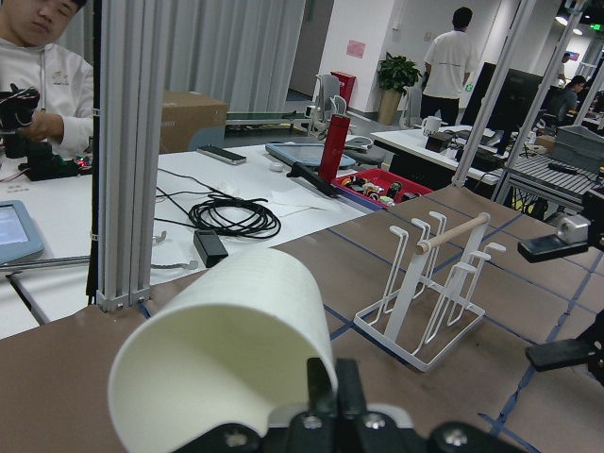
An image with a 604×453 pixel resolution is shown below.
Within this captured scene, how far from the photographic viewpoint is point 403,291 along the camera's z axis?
61.5 cm

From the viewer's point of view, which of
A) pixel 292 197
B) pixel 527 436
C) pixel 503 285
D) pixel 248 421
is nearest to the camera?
pixel 248 421

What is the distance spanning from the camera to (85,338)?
0.542 metres

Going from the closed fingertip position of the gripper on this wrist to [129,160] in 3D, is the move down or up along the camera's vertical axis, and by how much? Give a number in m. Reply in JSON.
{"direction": "up", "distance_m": 0.136}

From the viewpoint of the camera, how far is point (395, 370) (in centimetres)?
61.2

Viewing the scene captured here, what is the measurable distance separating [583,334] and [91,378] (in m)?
0.579

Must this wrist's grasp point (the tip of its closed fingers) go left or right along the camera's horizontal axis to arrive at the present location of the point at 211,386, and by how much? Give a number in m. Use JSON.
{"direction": "left", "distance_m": 0.054}

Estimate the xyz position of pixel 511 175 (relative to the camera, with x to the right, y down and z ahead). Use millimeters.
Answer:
(927, -239, 1963)

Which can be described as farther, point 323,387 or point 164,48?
point 164,48

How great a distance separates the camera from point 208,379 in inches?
7.80

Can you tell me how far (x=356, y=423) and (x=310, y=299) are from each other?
7.2 centimetres

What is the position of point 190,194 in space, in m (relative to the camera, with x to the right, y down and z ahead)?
(-0.305, -0.089, 1.170)

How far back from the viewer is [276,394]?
0.209 meters

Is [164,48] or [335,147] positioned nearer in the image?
[164,48]

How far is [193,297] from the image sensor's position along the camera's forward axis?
6.11 inches

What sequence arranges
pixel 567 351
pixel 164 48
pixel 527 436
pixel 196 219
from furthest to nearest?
pixel 196 219 > pixel 527 436 > pixel 567 351 > pixel 164 48

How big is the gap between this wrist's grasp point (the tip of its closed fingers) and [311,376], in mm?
21

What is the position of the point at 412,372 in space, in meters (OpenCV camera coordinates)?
(0.153, 0.203, 0.616)

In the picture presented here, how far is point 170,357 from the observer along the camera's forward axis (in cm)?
18.7

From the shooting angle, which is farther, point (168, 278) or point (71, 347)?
point (168, 278)

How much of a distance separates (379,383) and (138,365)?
47.2 cm

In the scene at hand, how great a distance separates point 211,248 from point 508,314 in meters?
0.584

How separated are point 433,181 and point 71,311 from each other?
6.034 feet

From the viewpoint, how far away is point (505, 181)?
1.975 metres

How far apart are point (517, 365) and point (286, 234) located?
586 mm

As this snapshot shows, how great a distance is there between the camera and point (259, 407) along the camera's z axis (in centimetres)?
20.3

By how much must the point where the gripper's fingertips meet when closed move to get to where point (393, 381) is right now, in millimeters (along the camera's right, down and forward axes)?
(108, 150, 432)
